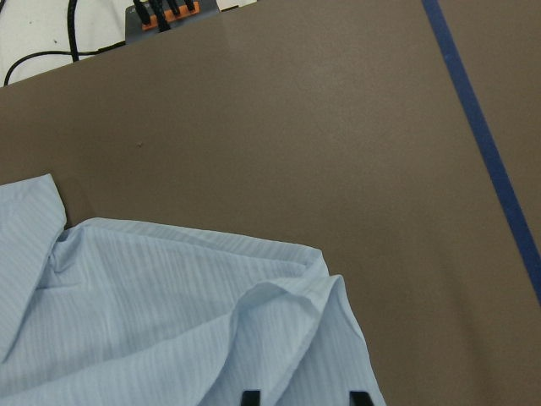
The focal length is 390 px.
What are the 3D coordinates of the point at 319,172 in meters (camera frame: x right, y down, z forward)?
(0.031, -0.019, 0.251)

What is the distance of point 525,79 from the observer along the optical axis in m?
0.246

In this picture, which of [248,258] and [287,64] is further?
[287,64]

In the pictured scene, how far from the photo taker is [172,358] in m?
0.224

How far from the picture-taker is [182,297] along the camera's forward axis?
24.4 cm

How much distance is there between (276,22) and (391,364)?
0.771 ft

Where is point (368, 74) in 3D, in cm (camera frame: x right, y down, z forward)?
(6.5, -8.4, 26.0)

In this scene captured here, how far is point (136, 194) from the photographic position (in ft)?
0.867

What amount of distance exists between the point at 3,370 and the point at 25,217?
0.323 ft

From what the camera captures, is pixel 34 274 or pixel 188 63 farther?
pixel 188 63

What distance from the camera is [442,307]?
22.6 centimetres

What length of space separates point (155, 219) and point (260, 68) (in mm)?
126

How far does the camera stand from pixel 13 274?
25.7 centimetres

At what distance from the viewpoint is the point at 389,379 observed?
0.728 feet

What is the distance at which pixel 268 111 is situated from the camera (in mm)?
264

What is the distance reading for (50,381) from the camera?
0.243m

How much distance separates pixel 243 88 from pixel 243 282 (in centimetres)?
13.1

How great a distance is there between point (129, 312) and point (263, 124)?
0.148m

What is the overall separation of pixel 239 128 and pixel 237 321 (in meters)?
0.125

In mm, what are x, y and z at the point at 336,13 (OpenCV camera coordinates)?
(45, -131, 272)

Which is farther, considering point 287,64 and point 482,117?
point 287,64
